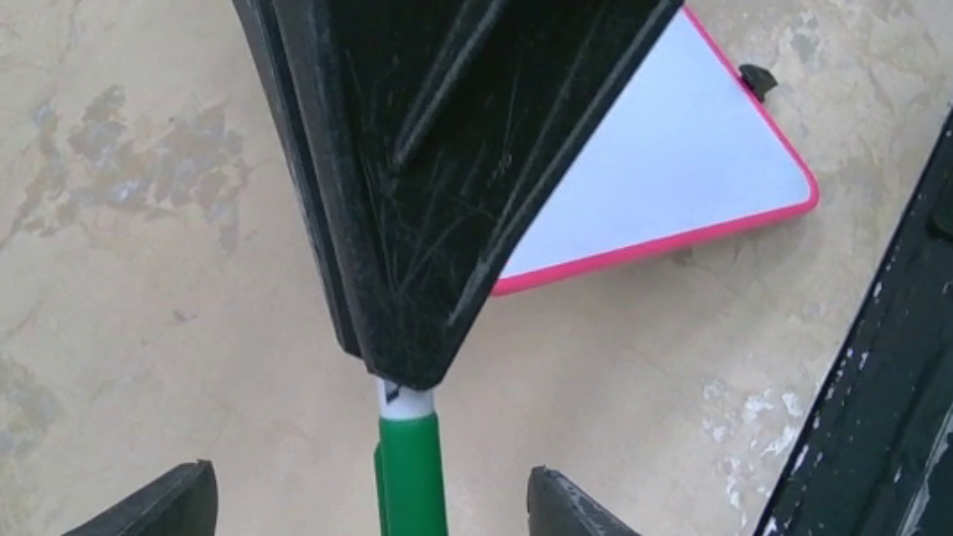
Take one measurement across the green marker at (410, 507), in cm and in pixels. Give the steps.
Real size ≈ 1.2 cm
Endpoints: (380, 510), (446, 504)
Size in pixels = √((446 − 380)² + (510 − 504)²) = 66 px
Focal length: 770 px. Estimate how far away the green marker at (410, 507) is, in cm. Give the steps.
Distance = focal length × real size / size in pixels = 770 × 1.2 / 66 = 14.0 cm
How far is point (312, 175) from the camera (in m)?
0.122
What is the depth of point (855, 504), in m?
0.413
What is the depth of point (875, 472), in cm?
41.6
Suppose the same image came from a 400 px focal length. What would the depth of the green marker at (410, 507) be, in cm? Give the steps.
Distance = focal length × real size / size in pixels = 400 × 1.2 / 66 = 7.3 cm
